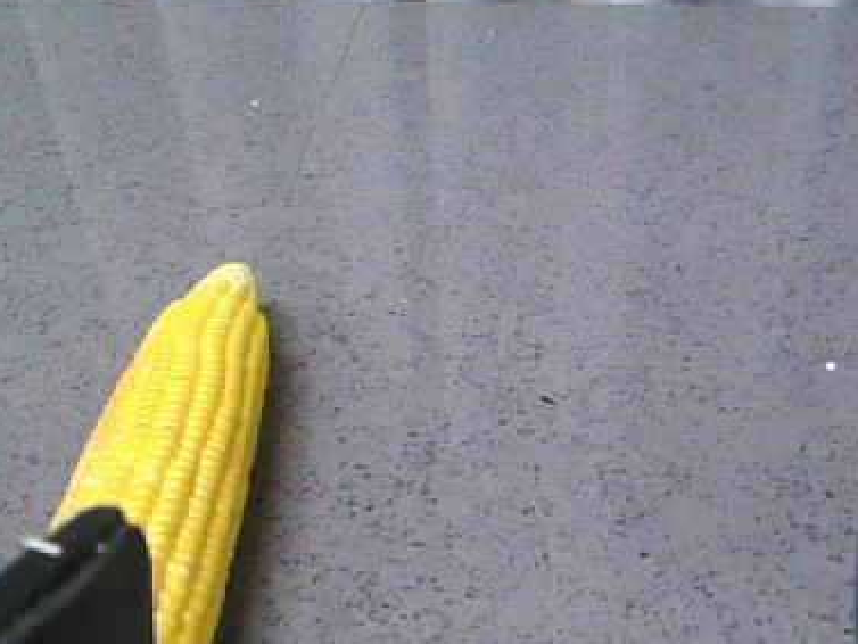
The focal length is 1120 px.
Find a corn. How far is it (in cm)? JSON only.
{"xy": [167, 458], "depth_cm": 31.5}
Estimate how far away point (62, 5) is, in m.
0.69
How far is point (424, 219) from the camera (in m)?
0.50
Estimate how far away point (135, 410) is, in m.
0.33
